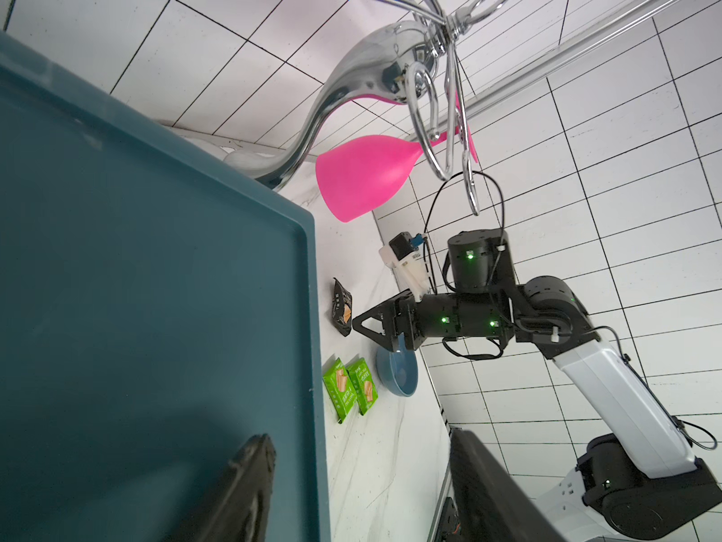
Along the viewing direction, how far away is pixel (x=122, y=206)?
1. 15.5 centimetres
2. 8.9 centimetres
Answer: 2.
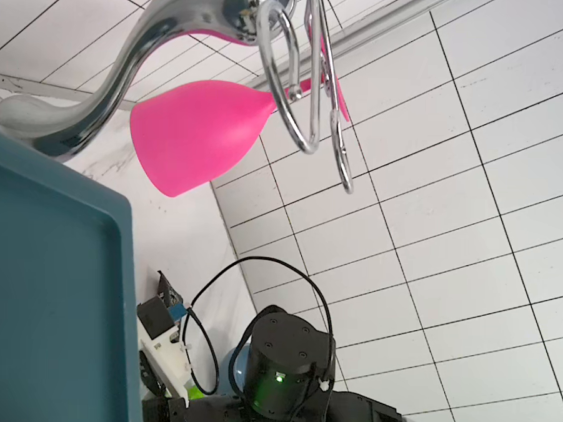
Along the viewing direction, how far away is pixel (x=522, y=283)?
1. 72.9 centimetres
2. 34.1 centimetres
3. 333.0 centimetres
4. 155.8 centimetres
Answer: 1.
